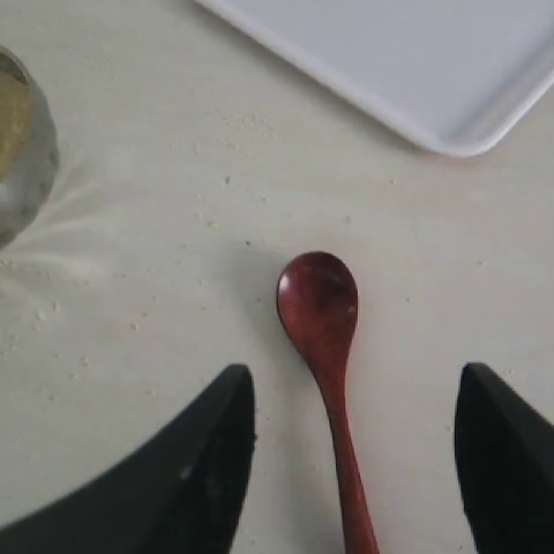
Is the gripper lined up with the tray at 449,72 to within 40mm? (Y/N)
=> N
which closer to fingertip, the spoon at 316,291 or the steel bowl at 21,189
=> the spoon
In the approach direction, what's the distance between the fingertips and the tray at 449,72? I need it in mm.
=> 274mm
